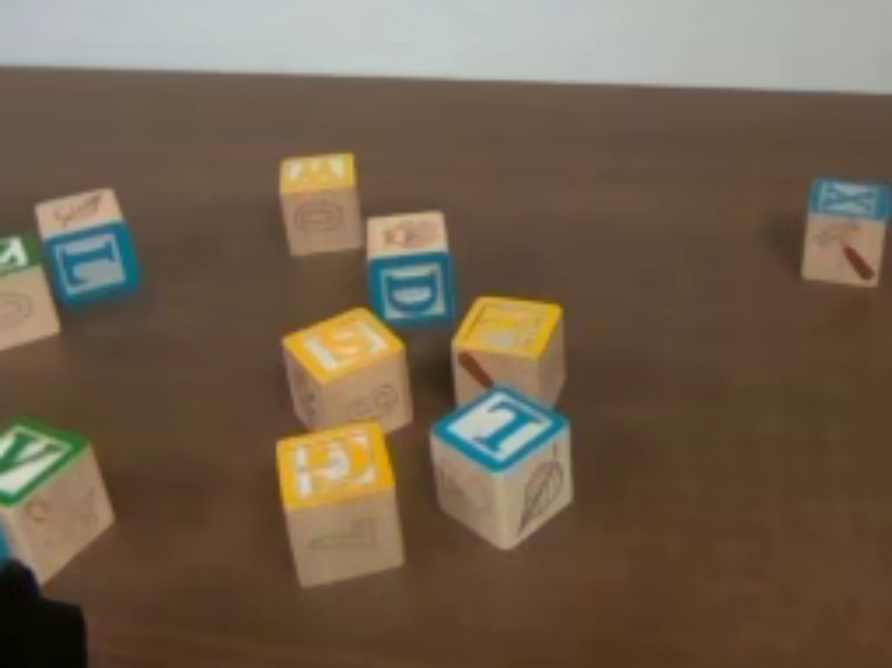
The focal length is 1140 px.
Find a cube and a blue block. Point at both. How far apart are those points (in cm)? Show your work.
Cube: pixel (337, 470), depth ≈ 31.7 cm
Blue block: pixel (414, 278), depth ≈ 42.2 cm
Offset across the image ≈ 4.8 cm
Depth offset = 42.2 − 31.7 = 10.5 cm
Distance = √(offset across the image² + depth offset²) = √(4.8² + 10.5²) = 11.5 cm
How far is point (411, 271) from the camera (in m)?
0.421
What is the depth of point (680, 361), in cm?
41.0
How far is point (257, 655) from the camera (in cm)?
29.9
